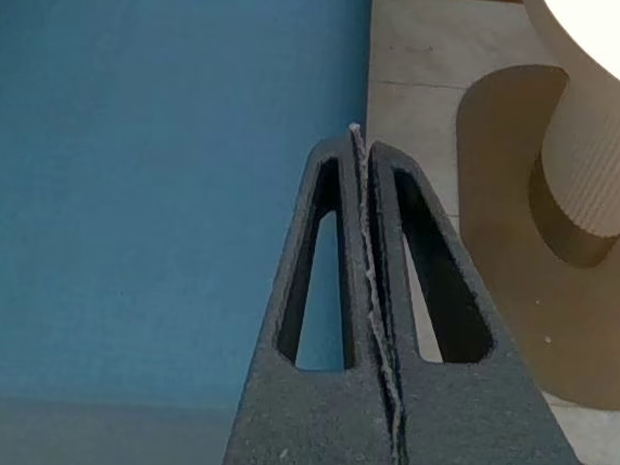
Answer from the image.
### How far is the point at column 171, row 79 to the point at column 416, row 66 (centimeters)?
76.1 centimeters.

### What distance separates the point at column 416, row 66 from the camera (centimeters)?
139.7 centimeters.

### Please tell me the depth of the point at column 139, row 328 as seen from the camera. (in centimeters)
57.6 centimeters.

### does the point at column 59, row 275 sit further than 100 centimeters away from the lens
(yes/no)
No.

